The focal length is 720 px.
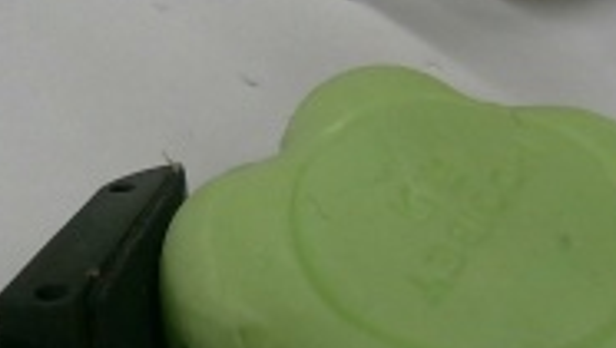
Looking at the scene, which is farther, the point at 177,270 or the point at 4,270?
the point at 4,270

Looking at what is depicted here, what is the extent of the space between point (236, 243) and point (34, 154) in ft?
0.25

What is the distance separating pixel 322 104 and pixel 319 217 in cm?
1.7

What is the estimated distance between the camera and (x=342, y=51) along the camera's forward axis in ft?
0.46

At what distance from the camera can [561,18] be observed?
140mm

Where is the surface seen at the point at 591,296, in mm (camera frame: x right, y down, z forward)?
(27, 12, 67)

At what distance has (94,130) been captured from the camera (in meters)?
0.14

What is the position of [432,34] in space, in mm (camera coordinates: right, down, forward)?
(25, -27, 140)

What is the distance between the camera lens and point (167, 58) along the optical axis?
14.2 centimetres

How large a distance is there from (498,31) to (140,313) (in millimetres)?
93

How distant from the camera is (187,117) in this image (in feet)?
0.45

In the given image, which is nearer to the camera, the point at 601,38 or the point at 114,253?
the point at 114,253

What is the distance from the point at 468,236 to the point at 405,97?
19mm

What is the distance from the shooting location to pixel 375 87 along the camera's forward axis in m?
0.08

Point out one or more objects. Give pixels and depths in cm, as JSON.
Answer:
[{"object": "green flower-shaped soap", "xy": [455, 326], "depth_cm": 6.5}]

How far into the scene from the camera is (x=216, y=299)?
7.1 cm

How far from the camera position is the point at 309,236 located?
7.1 centimetres
